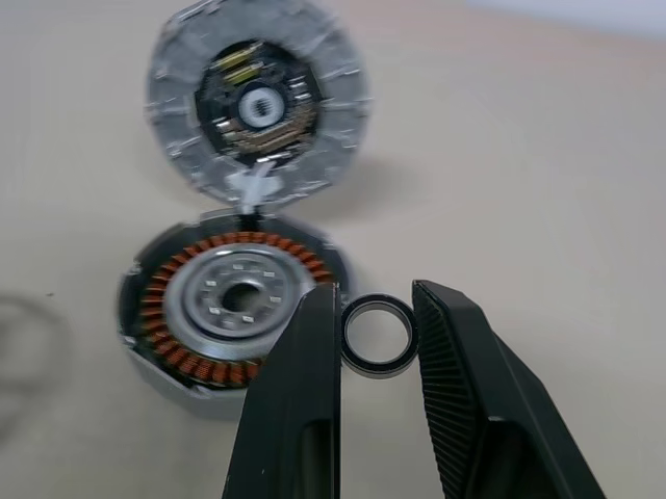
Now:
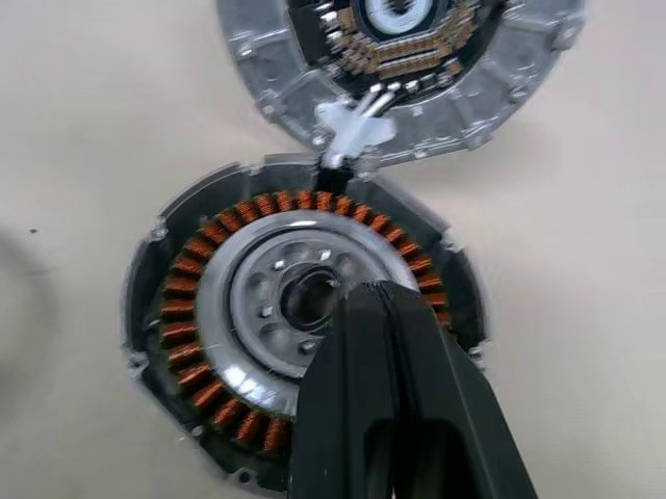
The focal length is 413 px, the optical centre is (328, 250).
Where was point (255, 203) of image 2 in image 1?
[197, 244]
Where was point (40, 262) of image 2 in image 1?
[57, 312]
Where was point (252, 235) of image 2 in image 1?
[196, 263]
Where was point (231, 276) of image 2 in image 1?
[185, 288]
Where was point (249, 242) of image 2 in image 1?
[194, 268]
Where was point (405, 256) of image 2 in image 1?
[303, 260]
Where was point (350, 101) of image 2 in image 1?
[247, 170]
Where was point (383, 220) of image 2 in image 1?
[287, 242]
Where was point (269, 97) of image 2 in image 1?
[195, 177]
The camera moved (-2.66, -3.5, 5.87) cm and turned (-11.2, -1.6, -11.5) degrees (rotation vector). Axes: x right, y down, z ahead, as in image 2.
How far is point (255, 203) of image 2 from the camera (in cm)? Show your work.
Same point in image 1: (197, 244)
Lens distortion: small
Without the rotation = (197, 244) rotated by (11.2, 1.6, 11.5) degrees = (218, 137)
Disparity in y = 137 - 203 = -66 px
Pixels from centre = 137 - 250 = -113 px
Depth = (focal length * move down - pixels from centre * move ahead) / disparity = (413 * (-3.5) - (-113) * 5.87) / (-66) = (-1445.5 - (-663.31)) / (-66) = -782.19 / (-66) = 11.9 cm
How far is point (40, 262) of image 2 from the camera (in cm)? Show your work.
Same point in image 1: (57, 312)
Lens distortion: small
Without the rotation = (57, 312) rotated by (11.2, 1.6, 11.5) degrees = (74, 178)
Disparity in y = 178 - 262 = -84 px
Pixels from centre = 178 - 250 = -72 px
Depth = (focal length * move down - pixels from centre * move ahead) / disparity = (413 * (-3.5) - (-72) * 5.87) / (-84) = (-1445.5 - (-422.64)) / (-84) = -1022.86 / (-84) = 12.2 cm
